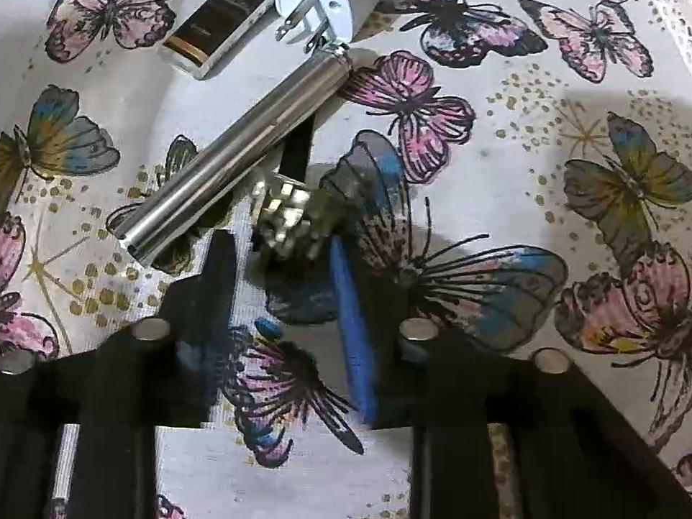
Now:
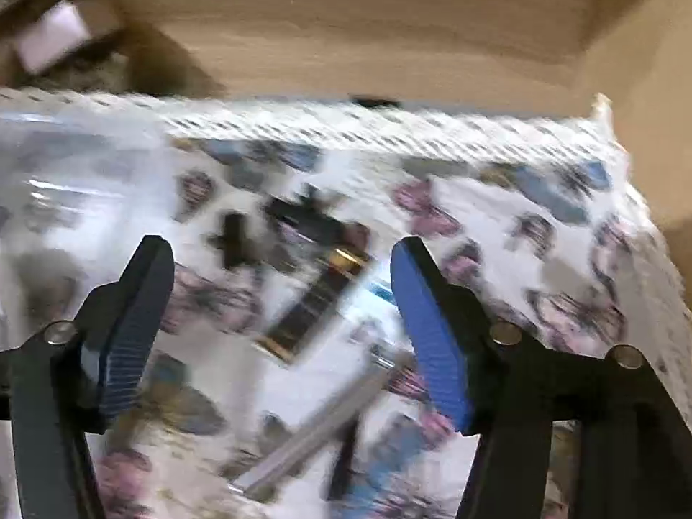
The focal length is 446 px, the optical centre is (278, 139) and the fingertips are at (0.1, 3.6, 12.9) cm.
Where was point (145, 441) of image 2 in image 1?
[20, 198]
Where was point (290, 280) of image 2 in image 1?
out of view
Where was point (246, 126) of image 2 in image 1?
out of view
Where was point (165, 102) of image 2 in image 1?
out of view
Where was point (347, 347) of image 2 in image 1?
[282, 42]
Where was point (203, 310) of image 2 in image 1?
[105, 30]
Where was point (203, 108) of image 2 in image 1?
out of view
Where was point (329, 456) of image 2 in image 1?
[262, 185]
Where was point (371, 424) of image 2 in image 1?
[320, 140]
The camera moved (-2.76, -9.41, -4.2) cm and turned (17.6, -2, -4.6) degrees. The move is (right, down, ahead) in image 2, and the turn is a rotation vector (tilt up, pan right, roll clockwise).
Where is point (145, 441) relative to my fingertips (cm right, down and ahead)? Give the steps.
In image 1: (20, 198)
Lens distortion: noticeable, but triangulation still works here
With the camera's turn undone = (20, 198) rotated by (-17.6, 2, 4.6) degrees = (10, 322)
Shift in x = 10 - 145 = -135 px
Pixels from centre = 10 - 278 = -268 px
Depth = (focal length * move right - pixels from centre * move ahead) / shift = (446 * (-2.76) - (-268) * (-4.2)) / (-135) = (-1230.96 - 1125.6) / (-135) = -2356.56 / (-135) = 17.5 cm
Right of the camera: about -6.6 cm
Down from the camera: about 14.9 cm
Offset = (right, down, depth) - fingertips = (-6.6, 14.9, 17.5) - (0.1, 3.6, 12.9) = (-6.7, 11.3, 4.6) cm
Between the fingers? no
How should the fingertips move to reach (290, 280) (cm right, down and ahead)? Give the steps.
In image 1: out of view, so can't triangulate
Depth by eye: about 25.3 cm
Right of the camera: about 0.7 cm
Down from the camera: about 8.3 cm
Offset = (right, down, depth) - fingertips = (0.7, 8.3, 25.3) - (0.1, 3.6, 12.9) = (0.6, 4.7, 12.4) cm
Between the fingers? no
